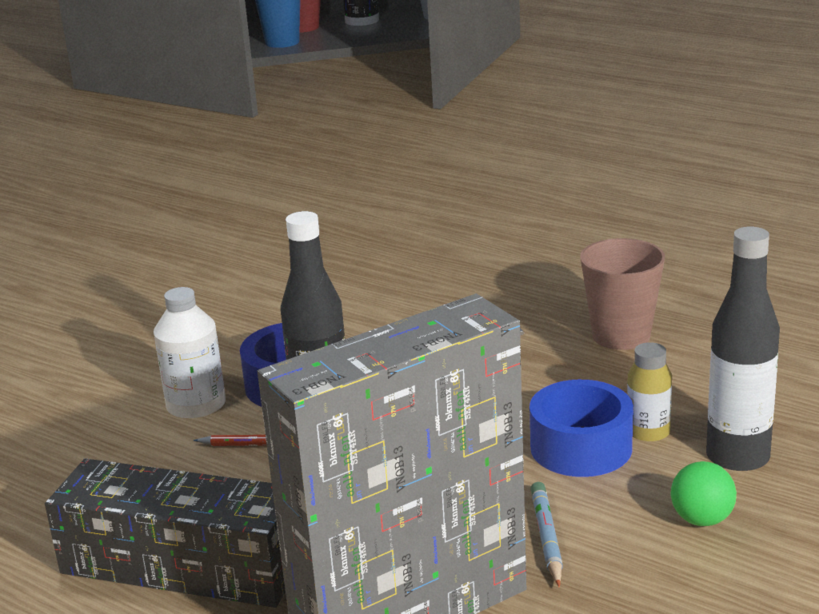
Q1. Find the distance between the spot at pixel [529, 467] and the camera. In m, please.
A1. 1.33

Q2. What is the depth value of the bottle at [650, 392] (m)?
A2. 1.33

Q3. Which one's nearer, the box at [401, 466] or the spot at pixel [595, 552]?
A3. box at [401, 466]

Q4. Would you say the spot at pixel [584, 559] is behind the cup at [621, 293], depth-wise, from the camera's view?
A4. No

